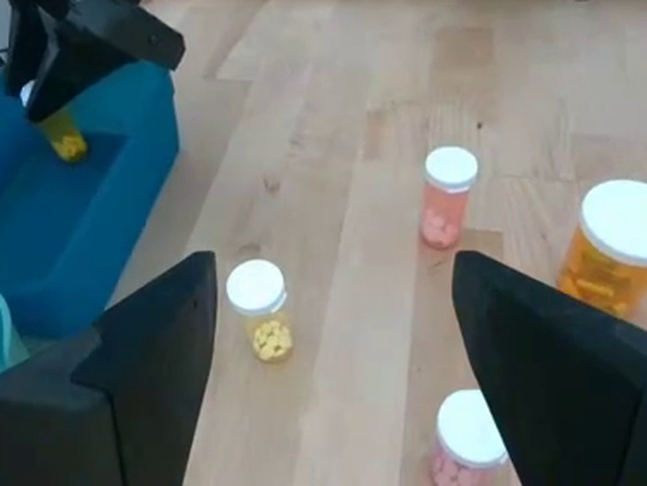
what's the forward distance to the small bottle at (254, 282) from the fingertips along the tool axis 0.125 m.
Is the small bottle at (254, 282) to the gripper's left or to its right? Left.
For the small bottle at (254, 282), give the up-or-down offset from the gripper's boresight in the wrist image. 0.074 m down.
